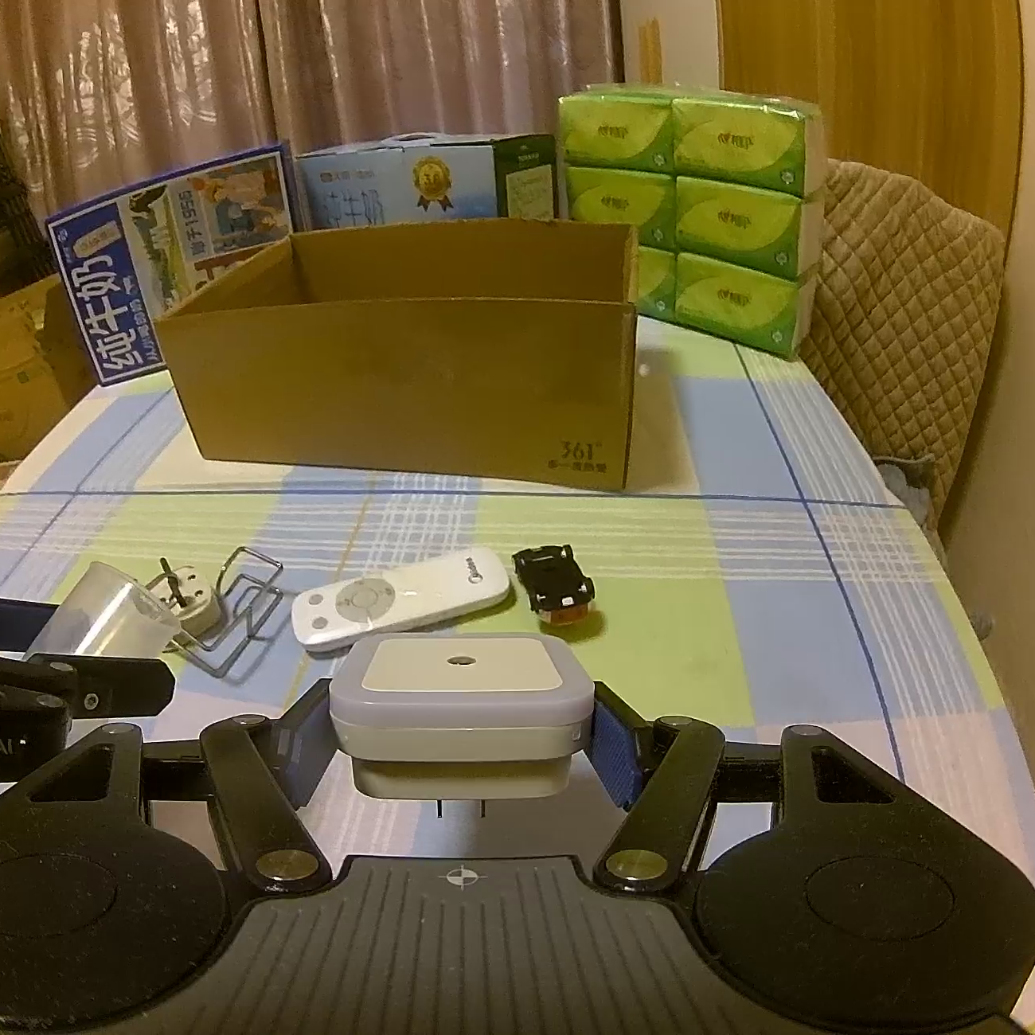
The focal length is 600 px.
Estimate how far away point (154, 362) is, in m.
0.595
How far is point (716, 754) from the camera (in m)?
0.081
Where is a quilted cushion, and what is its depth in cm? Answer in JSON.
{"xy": [911, 267], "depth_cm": 53.2}
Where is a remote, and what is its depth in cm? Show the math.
Pixel: (420, 595)
Opposite edges: (292, 627), (507, 572)
Size in pixels = √((507 - 292)² + (627 - 572)²) = 222 px
Physical size ≈ 11.5 cm
Depth = focal length × physical size / size in pixels = 600 × 11.5 / 222 = 31.1 cm
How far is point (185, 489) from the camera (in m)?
0.428
